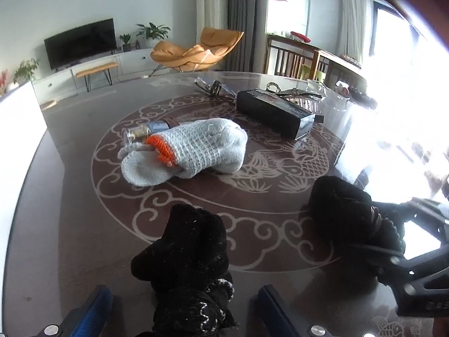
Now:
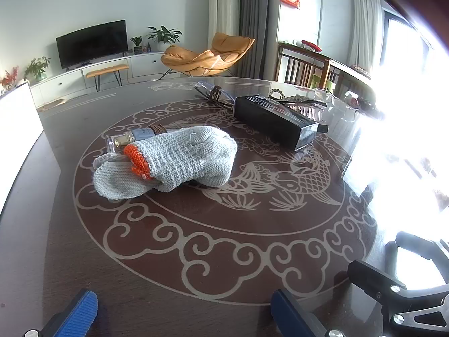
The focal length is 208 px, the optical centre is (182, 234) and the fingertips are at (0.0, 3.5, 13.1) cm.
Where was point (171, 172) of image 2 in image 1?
[193, 159]
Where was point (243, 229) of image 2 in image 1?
[260, 209]
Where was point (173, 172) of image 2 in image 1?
[195, 159]
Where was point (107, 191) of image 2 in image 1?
[134, 178]
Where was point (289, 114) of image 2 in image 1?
[288, 106]
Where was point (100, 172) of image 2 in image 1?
[127, 160]
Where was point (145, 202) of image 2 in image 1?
[168, 189]
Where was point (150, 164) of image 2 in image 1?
[176, 152]
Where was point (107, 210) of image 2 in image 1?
[131, 197]
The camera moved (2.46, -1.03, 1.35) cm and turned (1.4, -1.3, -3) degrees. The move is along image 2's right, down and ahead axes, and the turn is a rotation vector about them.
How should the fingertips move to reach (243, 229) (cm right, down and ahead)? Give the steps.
Same point in image 1: (260, 209)
Lens distortion: too large to triangulate
Depth ≈ 15.6 cm
Right of the camera ≈ 4.8 cm
Down from the camera ≈ -0.3 cm
From the fingertips = (right, down, depth) − fingertips = (4.8, -0.3, 15.6) − (0.0, 3.5, 13.1) = (4.8, -3.8, 2.5) cm
Would the fingertips close on that exact spot? no
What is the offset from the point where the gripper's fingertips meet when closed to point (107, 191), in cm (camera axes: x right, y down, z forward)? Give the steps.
Same point in image 1: (134, 178)
Lens distortion: too large to triangulate
Depth ≈ 14.9 cm
Right of the camera ≈ -5.7 cm
Down from the camera ≈ -3.3 cm
From the fingertips = (right, down, depth) − fingertips = (-5.7, -3.3, 14.9) − (0.0, 3.5, 13.1) = (-5.7, -6.8, 1.8) cm
Would the fingertips close on that exact spot? no
